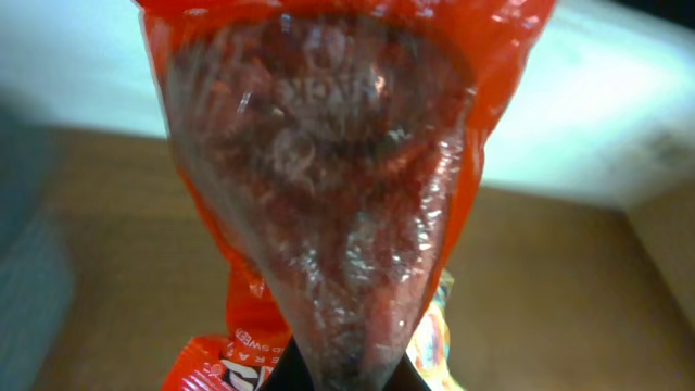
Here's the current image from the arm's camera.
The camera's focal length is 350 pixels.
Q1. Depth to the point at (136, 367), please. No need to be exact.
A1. Looks like 42 centimetres.

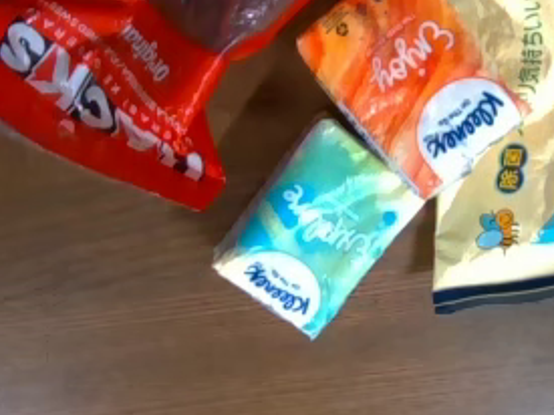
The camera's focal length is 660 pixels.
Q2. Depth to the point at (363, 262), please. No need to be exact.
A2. Looks like 26 centimetres.

